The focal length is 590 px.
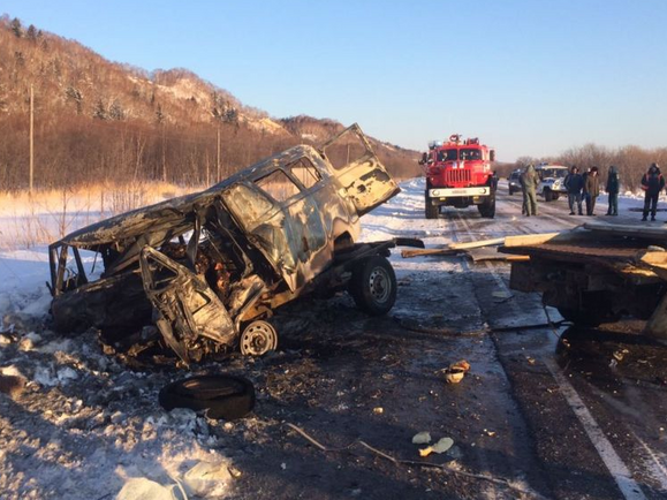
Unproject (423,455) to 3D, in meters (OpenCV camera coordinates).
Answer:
(0.58, 1.32, 3.84)

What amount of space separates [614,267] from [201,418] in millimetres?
3726

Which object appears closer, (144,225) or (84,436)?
(84,436)

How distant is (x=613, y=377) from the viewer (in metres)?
5.28

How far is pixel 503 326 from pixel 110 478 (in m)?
4.91

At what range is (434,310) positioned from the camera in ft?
26.1

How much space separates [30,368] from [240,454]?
271 cm

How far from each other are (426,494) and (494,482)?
1.41 ft

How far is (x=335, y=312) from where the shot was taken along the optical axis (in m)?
7.83

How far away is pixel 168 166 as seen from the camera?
40.3 meters

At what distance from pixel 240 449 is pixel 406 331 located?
336 cm

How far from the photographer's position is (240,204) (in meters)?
6.05

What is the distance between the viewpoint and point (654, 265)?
16.2 ft

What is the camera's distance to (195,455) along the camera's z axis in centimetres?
381

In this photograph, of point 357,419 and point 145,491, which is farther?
point 357,419

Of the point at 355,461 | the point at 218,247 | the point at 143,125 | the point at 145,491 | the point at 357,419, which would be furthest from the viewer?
the point at 143,125

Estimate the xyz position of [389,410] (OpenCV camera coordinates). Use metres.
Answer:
(0.43, 1.24, 4.60)

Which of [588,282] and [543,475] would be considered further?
[588,282]

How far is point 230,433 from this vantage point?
4197mm

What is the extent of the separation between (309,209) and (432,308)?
2.31m

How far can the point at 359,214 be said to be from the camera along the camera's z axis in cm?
843

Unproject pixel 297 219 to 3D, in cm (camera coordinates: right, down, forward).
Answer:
(-41, -35, 675)

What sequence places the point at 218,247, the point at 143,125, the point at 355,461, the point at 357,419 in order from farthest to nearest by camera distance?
the point at 143,125 → the point at 218,247 → the point at 357,419 → the point at 355,461
